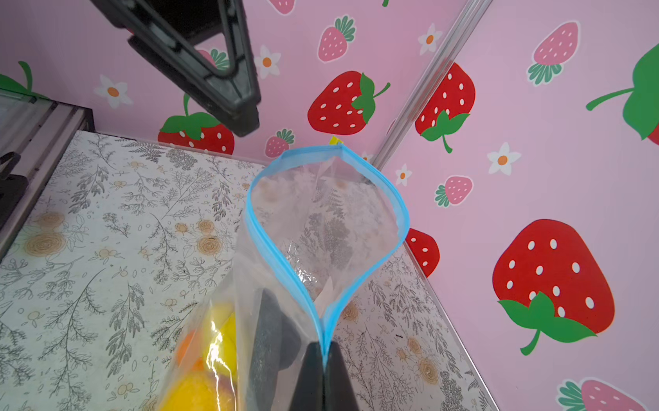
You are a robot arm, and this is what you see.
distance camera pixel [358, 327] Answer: 46.5 cm
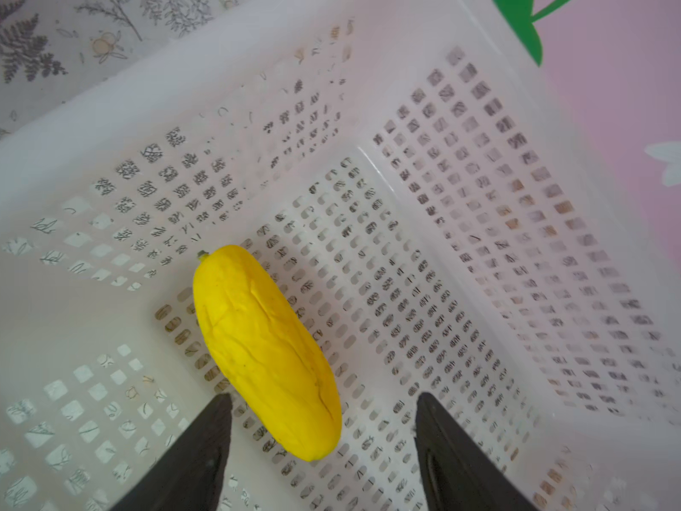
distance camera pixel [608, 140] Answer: 29.5 cm
